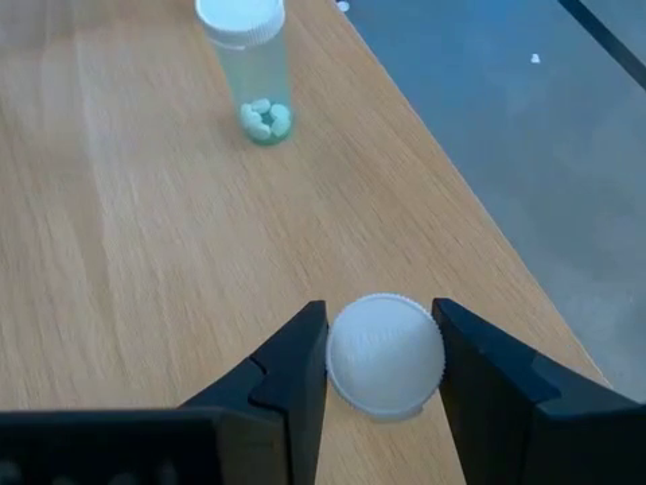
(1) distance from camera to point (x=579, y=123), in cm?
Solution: 134.9 cm.
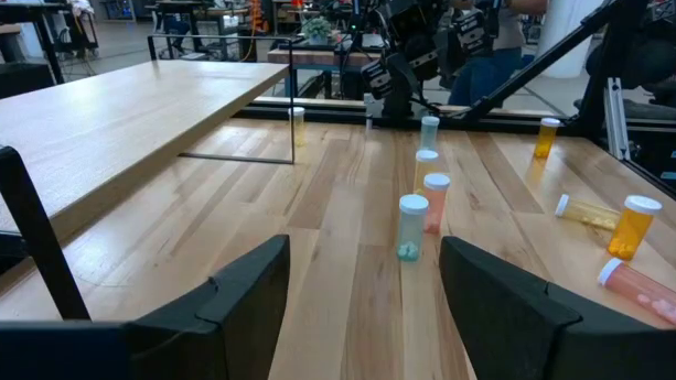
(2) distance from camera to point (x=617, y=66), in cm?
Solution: 62.0 cm.
